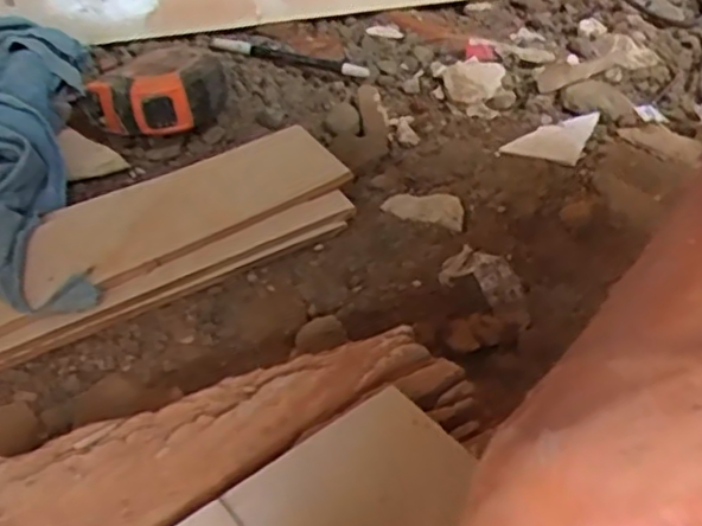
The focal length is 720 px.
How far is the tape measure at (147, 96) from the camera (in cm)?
53.9
